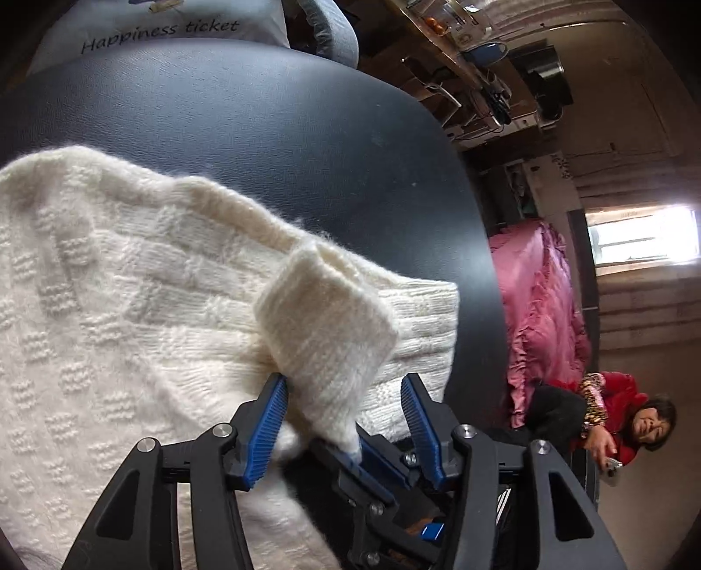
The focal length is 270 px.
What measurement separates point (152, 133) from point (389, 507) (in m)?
0.268

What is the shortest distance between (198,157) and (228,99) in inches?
2.34

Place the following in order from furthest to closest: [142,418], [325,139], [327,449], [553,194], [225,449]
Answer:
[553,194] → [325,139] → [327,449] → [142,418] → [225,449]

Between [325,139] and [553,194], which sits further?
[553,194]

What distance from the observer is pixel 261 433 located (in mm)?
84

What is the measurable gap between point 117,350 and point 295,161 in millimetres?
165

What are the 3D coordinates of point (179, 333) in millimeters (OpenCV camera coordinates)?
(-87, 16, 123)

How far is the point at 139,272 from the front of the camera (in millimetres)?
107

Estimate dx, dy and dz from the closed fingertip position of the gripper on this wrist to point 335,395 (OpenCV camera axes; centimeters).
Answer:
(-0.4, 1.0, -0.5)

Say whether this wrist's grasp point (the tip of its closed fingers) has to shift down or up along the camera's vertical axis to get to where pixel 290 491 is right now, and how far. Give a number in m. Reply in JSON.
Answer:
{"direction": "down", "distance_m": 0.090}

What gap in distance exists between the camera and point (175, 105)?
11.4cm

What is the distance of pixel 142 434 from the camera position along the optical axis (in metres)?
0.096

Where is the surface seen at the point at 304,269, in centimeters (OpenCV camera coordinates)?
(-1.7, -1.4, 11.2)

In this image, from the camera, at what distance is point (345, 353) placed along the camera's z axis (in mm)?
124

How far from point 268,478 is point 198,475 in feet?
0.335

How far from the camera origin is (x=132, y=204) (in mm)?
104

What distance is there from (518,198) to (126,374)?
2795mm

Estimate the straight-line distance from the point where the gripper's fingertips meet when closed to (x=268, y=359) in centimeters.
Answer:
4.8

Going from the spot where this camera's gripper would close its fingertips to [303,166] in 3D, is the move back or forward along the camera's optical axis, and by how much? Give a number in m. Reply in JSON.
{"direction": "forward", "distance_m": 0.045}

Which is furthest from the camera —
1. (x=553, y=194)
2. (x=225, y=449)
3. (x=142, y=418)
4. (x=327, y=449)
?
(x=553, y=194)

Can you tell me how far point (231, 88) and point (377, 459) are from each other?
26.7 cm

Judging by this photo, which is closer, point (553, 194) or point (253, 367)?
point (253, 367)

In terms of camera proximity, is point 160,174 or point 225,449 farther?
point 160,174

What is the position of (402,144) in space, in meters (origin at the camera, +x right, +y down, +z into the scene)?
(0.066, -0.180, 0.263)

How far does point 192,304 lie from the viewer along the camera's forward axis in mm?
129

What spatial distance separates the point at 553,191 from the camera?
1784 millimetres

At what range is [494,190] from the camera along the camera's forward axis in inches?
84.71
